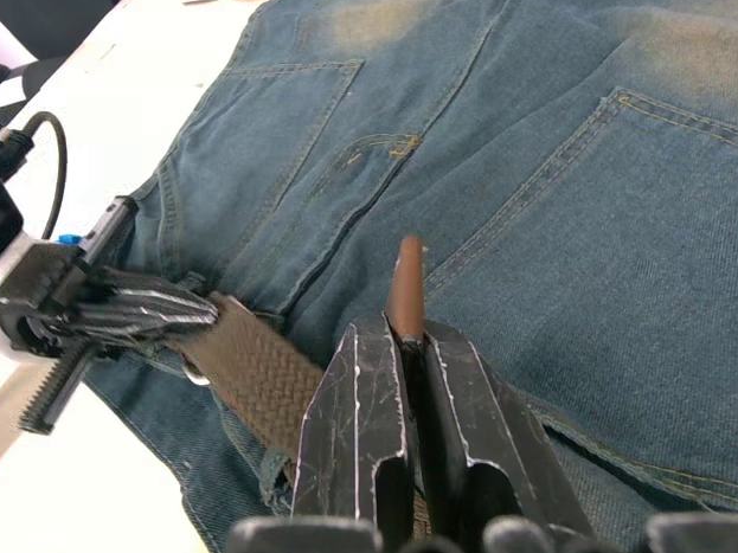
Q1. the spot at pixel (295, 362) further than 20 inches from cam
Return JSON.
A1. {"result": false}

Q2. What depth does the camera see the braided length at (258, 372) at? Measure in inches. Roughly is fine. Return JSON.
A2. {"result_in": 7}

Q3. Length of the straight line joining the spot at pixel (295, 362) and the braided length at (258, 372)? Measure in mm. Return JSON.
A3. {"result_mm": 15}

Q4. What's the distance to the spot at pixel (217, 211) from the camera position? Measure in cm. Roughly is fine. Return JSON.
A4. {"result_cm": 31}

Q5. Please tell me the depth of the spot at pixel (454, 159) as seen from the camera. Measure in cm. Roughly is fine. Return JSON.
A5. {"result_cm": 24}

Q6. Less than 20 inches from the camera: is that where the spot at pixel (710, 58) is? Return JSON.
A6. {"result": true}

